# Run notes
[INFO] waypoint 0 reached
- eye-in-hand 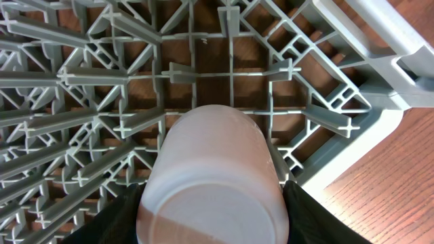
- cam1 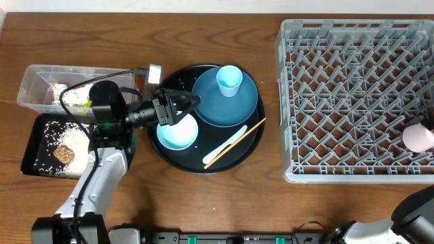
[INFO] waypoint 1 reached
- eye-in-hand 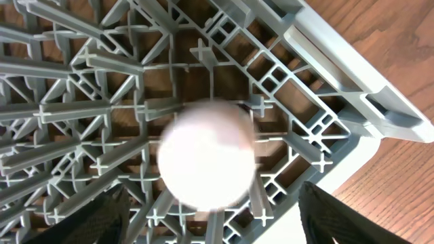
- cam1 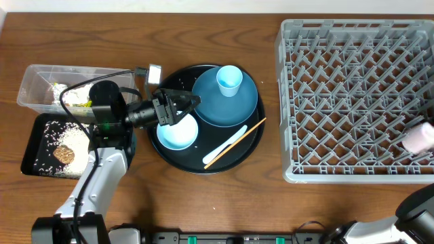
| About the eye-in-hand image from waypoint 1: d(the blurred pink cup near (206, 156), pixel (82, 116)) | 13 cm. |
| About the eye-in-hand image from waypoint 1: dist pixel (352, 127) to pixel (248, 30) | 13 cm. |
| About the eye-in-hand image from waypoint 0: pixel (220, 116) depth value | 11 cm. |
